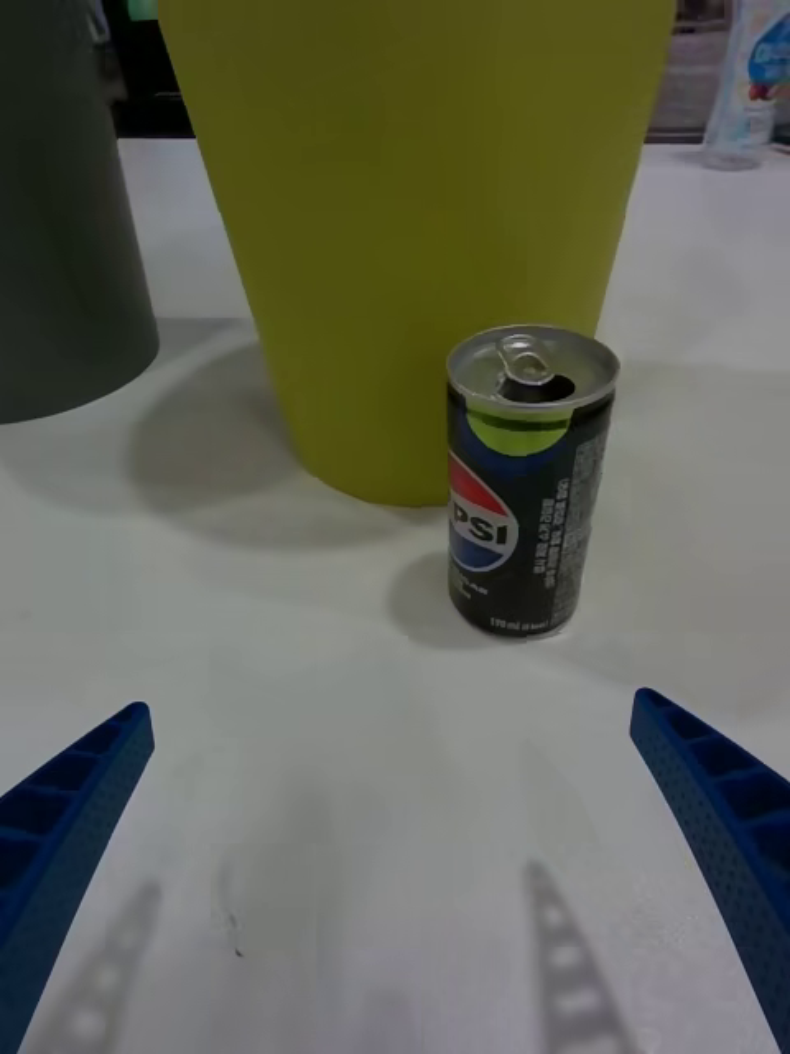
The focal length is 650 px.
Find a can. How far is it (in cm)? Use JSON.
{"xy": [529, 485], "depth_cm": 19.5}
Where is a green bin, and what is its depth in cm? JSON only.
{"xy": [410, 213], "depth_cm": 21.1}
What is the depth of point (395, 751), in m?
0.21
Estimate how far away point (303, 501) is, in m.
0.32
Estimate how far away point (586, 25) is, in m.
0.18
